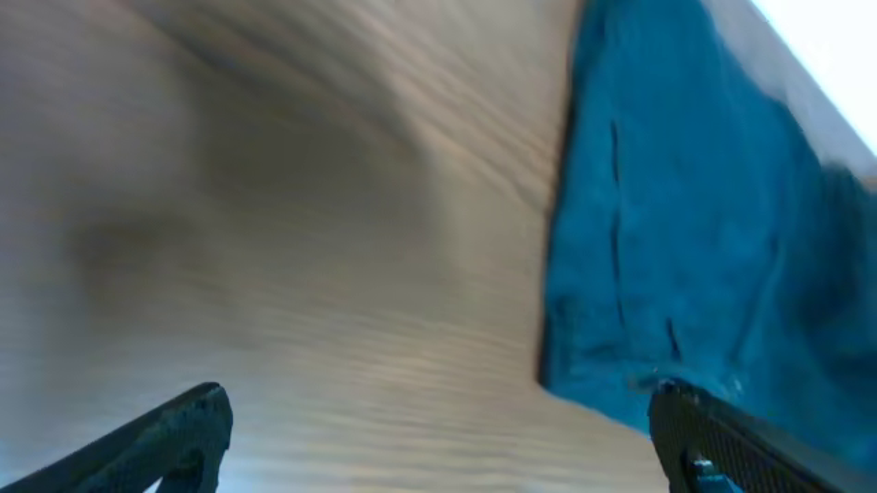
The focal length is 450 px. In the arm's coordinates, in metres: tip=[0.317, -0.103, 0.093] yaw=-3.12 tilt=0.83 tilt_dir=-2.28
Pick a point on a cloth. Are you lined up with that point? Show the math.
Cloth: at (710, 275)
Spot straight below the gripper: (284, 355)
Gap right in the picture: about 0.368 m
Gap up in the picture: about 0.049 m
Picture right, in the arm's axes = (cos(yaw), sin(yaw)) = (cos(-3.12), sin(-3.12)) = (-1.000, -0.022)
Picture up, in the arm's axes = (-sin(yaw), cos(yaw)) = (0.022, -1.000)
Move = gap right * picture right + gap up * picture up = 0.368 * (-1.000, -0.022) + 0.049 * (0.022, -1.000) = (-0.367, -0.057) m
New position = tip + move = (0.317, -0.103) + (-0.367, -0.057) = (-0.050, -0.160) m
Distance to move = sqrt((-0.367)^2 + (-0.057)^2) = 0.371 m
Lined up (within 0.02 m)? 0.371 >= 0.02, so no
